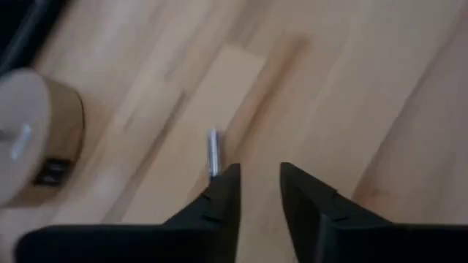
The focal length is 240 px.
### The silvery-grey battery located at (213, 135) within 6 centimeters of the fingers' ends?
no

